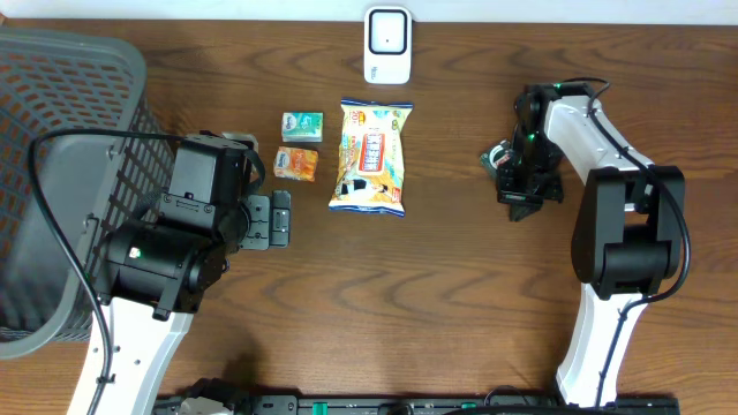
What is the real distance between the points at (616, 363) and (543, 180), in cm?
29.1
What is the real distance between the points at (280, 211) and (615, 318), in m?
0.40
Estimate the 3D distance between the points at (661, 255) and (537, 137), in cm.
27.4
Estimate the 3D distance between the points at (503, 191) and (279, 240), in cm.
38.8
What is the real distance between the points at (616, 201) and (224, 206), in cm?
38.5
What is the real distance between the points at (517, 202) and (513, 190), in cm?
2.1
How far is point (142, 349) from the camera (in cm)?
40.0
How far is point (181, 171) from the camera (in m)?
0.46
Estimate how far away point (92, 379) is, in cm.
39.4
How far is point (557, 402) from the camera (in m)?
0.70
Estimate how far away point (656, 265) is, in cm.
54.4
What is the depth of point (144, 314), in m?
0.40
